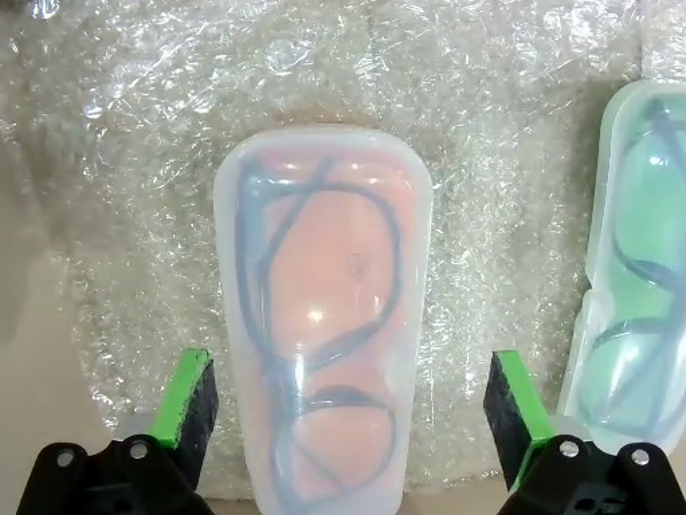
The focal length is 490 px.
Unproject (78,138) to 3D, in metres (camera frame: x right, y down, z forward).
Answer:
(-0.092, -0.040, 0.148)

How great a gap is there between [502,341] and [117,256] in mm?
149

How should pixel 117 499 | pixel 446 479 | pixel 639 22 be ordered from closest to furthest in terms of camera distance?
1. pixel 117 499
2. pixel 639 22
3. pixel 446 479

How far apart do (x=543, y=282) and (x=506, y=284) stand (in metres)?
0.014

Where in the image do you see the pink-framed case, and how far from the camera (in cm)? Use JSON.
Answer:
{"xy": [322, 354], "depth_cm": 16.7}

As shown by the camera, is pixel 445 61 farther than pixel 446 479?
No

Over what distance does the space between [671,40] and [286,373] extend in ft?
0.594

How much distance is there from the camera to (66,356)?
6.54 inches

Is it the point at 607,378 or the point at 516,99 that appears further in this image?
the point at 607,378

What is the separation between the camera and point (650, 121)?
4.98 inches

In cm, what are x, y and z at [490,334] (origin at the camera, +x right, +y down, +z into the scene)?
(5.6, 3.0, 17.8)

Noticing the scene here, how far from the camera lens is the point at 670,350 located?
0.153 meters

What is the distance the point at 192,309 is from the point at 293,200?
6.3 centimetres

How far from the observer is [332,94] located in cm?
14.2

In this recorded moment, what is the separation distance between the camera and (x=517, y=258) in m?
0.165

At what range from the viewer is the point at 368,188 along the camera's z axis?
14.4cm

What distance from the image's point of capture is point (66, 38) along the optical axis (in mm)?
131

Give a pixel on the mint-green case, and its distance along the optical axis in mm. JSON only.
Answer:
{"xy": [662, 274], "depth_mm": 142}

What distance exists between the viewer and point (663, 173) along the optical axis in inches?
5.15
